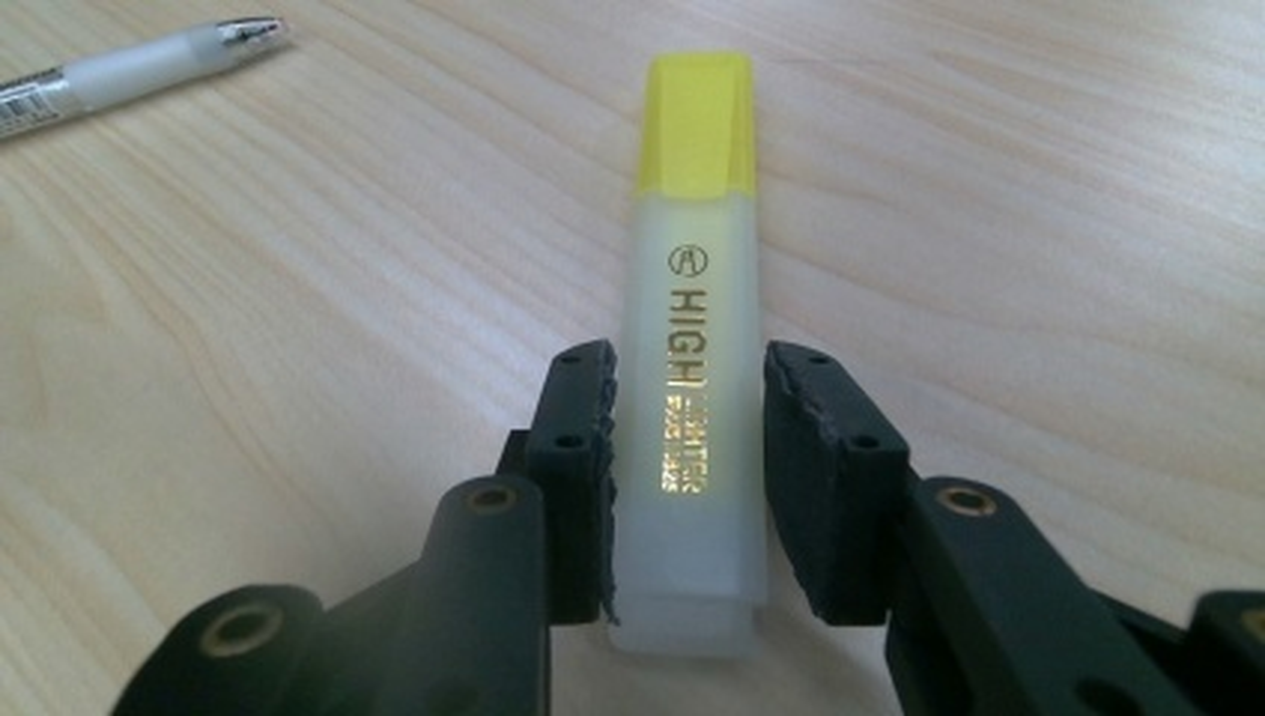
To grasp the highlighter, what opening width is needed (m)? Format: JSON
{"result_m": 0.02}

Give me the range from the camera to the pen at (102,82). I need it in m. Format: JSON
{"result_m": 0.17}

What distance separates the highlighter at (690,577) from the pen at (102,82) (m)? Format: JSON
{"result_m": 0.19}

